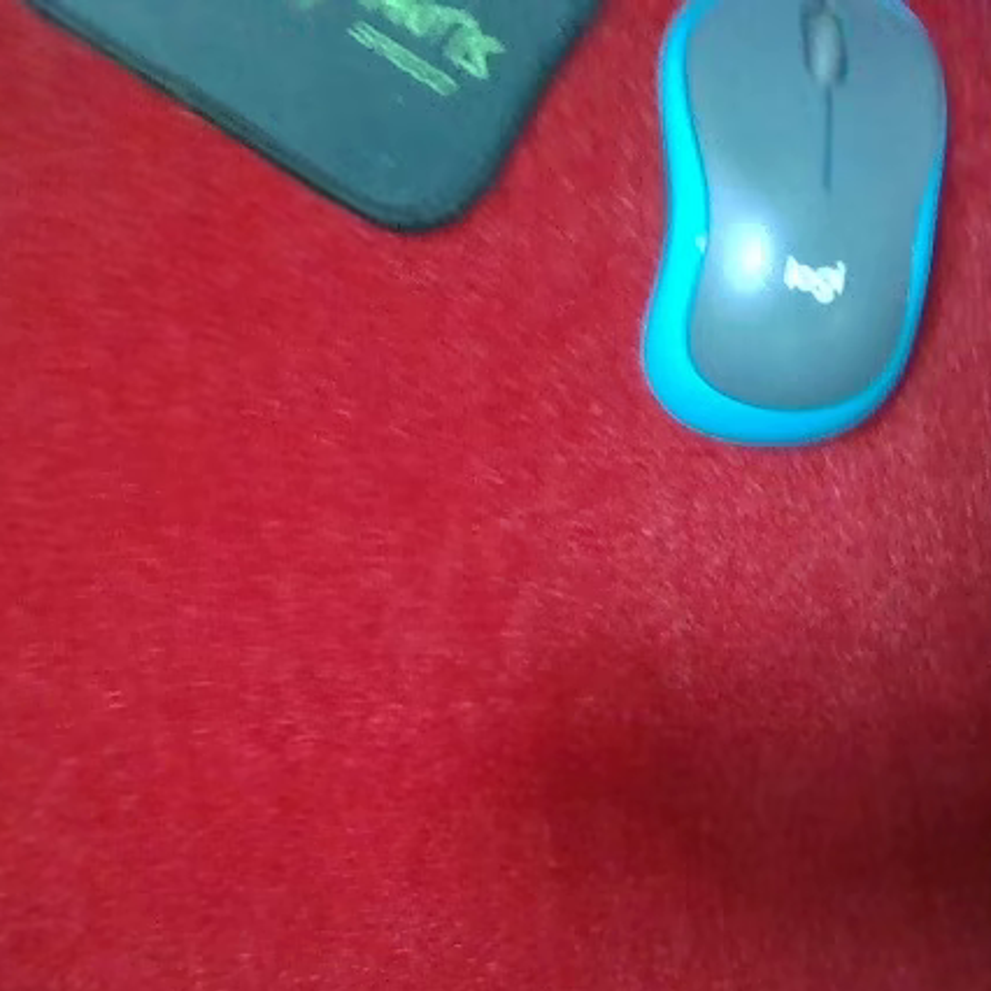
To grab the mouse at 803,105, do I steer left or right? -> Looks like right.
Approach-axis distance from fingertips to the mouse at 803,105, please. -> 18.1 cm more.
